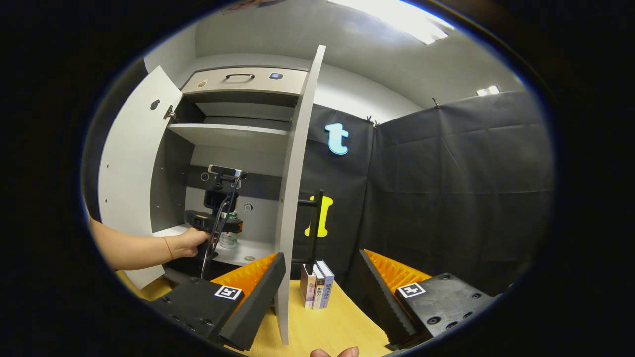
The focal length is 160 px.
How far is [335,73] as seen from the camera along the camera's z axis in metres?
1.74

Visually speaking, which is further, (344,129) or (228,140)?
(344,129)

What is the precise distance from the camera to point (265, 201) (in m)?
0.68

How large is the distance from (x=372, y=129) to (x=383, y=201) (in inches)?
30.52

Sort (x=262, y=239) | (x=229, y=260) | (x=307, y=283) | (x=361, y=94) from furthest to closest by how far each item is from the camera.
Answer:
(x=361, y=94)
(x=262, y=239)
(x=307, y=283)
(x=229, y=260)

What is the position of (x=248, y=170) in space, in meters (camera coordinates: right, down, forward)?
(-0.314, -0.060, 0.664)

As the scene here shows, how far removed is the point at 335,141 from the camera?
45.91 inches

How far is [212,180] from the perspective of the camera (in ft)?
1.99

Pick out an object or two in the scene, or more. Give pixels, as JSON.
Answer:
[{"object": "desk", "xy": [332, 327]}]

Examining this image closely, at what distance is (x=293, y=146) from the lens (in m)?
0.18

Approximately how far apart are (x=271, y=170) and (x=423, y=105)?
11.433 ft

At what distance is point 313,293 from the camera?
18.81 inches

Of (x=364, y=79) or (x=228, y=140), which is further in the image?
(x=364, y=79)

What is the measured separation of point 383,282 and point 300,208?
3.182 ft

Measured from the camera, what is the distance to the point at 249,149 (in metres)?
0.66

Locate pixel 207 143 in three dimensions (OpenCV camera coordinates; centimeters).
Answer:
(-48.8, -19.5, 55.5)

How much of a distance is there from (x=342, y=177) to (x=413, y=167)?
51.7cm

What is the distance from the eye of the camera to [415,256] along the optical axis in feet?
2.22
